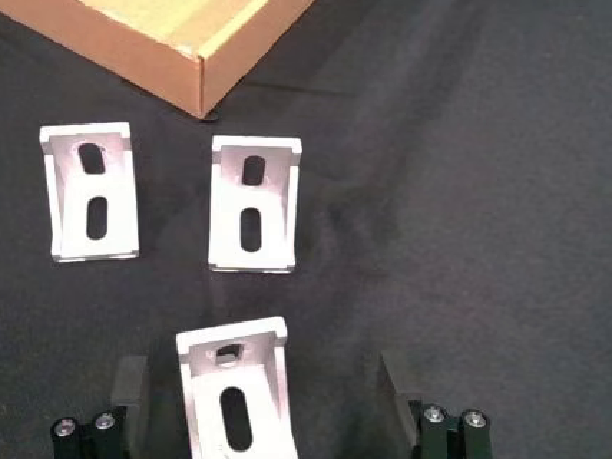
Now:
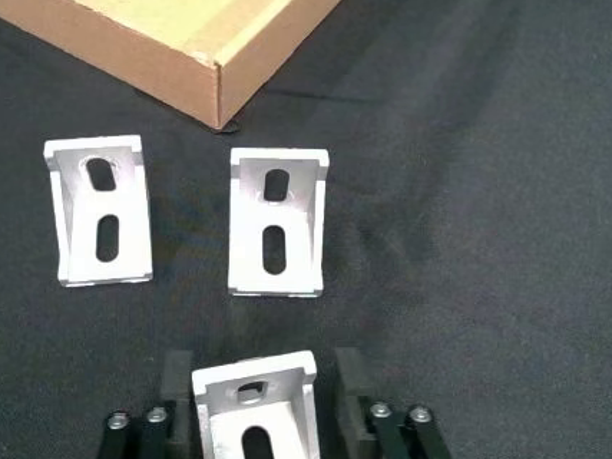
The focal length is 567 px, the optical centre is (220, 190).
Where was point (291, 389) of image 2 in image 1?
[264, 352]
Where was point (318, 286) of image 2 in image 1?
[291, 262]
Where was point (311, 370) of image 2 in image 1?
[282, 334]
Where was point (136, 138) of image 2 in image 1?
[125, 125]
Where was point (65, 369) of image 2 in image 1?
[58, 336]
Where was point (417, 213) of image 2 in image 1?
[382, 197]
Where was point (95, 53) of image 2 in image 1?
[84, 44]
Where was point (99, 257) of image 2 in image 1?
[89, 235]
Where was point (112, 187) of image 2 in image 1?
[101, 170]
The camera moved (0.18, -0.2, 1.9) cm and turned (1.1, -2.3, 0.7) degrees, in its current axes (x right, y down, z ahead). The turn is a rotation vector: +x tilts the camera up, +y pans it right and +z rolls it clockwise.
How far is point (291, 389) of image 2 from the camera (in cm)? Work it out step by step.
Match in image 1: (264, 352)
Lens distortion: small
Corrected for the turn = (264, 352) rotated by (-1.1, 2.3, -0.7) degrees = (289, 364)
Parallax in y = 364 - 389 = -25 px
Pixels from centre = 364 - 190 = 174 px
Depth = (focal length * move down - pixels from centre * move ahead) / parallax = (567 * (-0.2) - 174 * 1.9) / (-25) = (-113.4 - 330.6) / (-25) = -444 / (-25) = 17.8 cm
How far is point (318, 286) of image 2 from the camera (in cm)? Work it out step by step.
Match in image 1: (291, 262)
Lens distortion: small
Corrected for the turn = (291, 262) rotated by (-1.1, 2.3, -0.7) degrees = (315, 273)
Parallax in y = 273 - 286 = -13 px
Pixels from centre = 273 - 190 = 83 px
Depth = (focal length * move down - pixels from centre * move ahead) / parallax = (567 * (-0.2) - 83 * 1.9) / (-13) = (-113.4 - 157.7) / (-13) = -271.1 / (-13) = 20.9 cm
